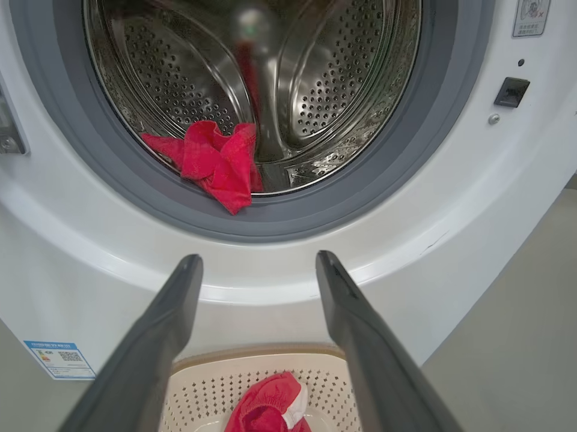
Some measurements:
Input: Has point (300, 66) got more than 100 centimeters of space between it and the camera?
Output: No
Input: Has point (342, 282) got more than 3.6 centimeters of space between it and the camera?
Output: Yes
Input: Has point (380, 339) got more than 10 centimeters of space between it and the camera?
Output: No
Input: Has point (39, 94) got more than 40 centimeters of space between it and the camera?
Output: No
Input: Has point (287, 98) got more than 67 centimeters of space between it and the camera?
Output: No
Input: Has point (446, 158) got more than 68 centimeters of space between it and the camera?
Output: No
